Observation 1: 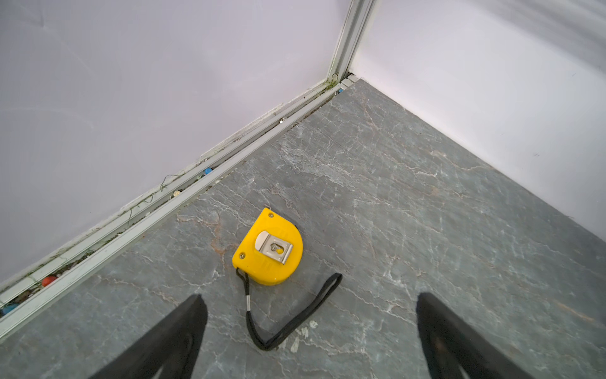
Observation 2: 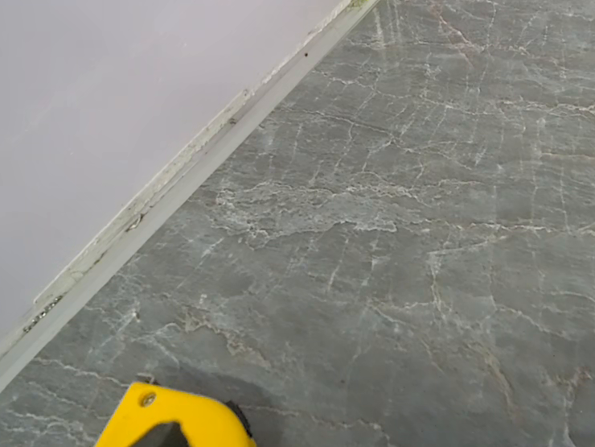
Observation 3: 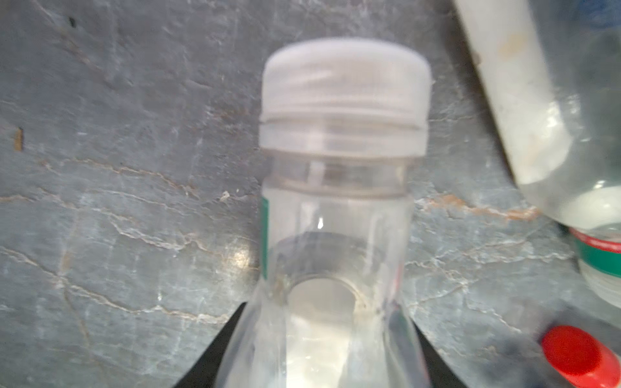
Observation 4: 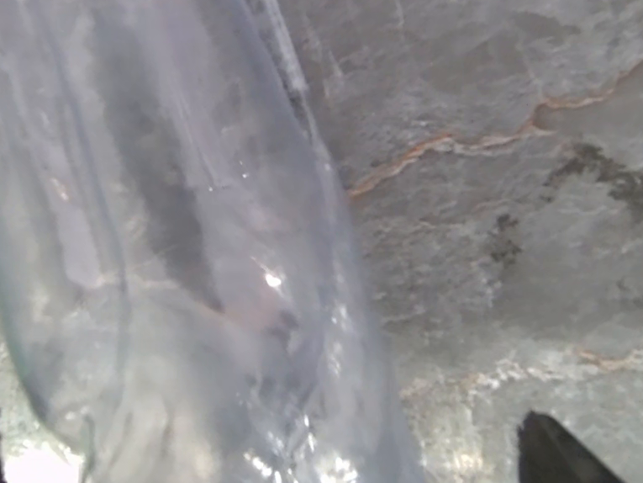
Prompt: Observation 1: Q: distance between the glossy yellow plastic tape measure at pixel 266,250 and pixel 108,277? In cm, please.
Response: about 12.6 centimeters

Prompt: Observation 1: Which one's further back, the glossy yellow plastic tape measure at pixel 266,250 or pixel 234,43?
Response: pixel 234,43

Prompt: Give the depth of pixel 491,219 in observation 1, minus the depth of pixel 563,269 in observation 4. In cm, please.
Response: 19.8 centimeters

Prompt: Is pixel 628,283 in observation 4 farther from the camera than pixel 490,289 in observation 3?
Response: no

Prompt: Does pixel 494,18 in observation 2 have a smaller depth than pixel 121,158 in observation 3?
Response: no

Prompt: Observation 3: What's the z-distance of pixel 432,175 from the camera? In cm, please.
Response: about 12.9 centimeters

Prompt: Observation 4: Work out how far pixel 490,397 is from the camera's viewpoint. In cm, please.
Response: about 13.0 centimeters

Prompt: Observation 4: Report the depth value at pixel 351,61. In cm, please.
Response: about 11.0 centimeters

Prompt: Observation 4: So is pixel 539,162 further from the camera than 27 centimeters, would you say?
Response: no

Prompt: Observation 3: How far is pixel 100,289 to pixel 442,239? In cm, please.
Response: about 19.9 centimeters

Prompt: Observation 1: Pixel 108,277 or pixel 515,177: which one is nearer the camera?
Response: pixel 108,277

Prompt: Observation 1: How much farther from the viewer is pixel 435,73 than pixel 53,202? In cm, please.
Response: about 22.8 centimeters

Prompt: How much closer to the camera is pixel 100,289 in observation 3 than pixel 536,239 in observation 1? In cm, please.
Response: 20.2 centimeters

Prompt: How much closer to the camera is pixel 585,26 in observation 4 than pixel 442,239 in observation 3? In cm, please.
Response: 2.7 centimeters

